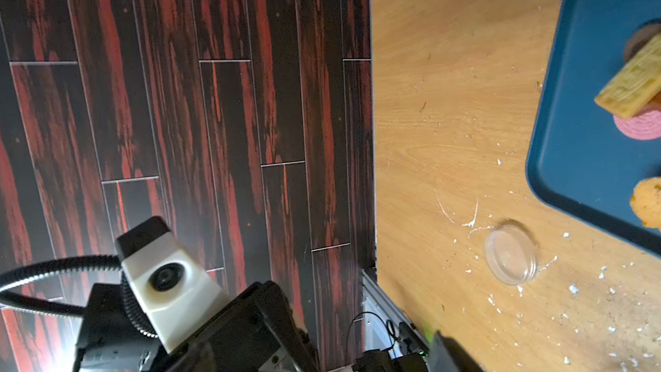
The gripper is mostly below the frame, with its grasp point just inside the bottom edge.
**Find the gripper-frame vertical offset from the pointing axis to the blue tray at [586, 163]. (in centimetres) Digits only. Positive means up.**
-2.8

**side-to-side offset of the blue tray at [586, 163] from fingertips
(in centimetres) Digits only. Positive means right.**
25.1

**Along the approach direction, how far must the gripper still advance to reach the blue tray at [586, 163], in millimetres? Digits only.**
207

